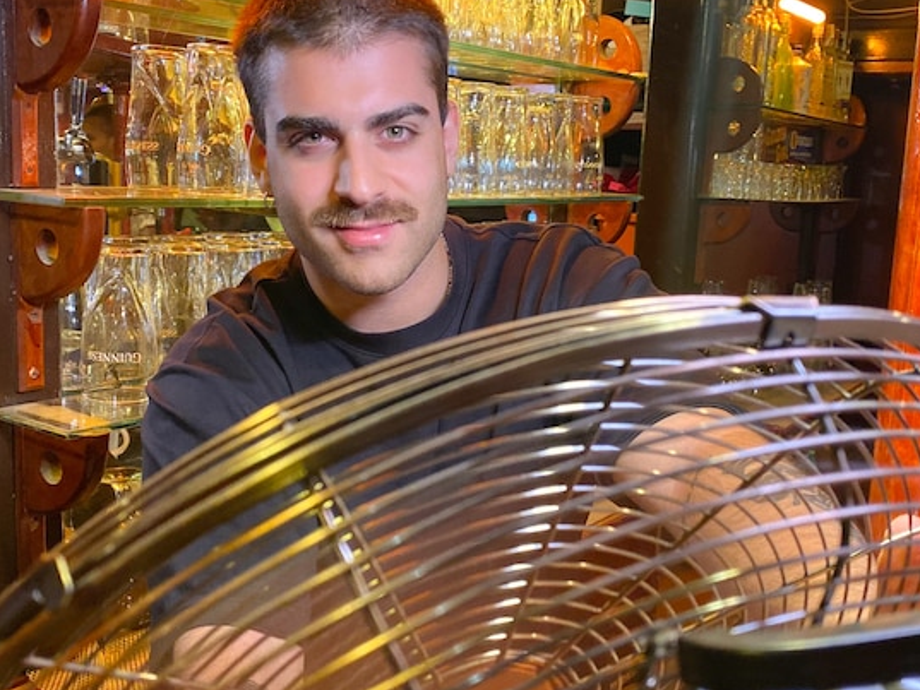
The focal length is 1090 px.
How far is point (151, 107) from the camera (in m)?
1.69
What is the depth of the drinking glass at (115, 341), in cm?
167.6
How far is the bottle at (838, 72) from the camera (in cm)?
333.5
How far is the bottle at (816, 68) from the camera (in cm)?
319.7
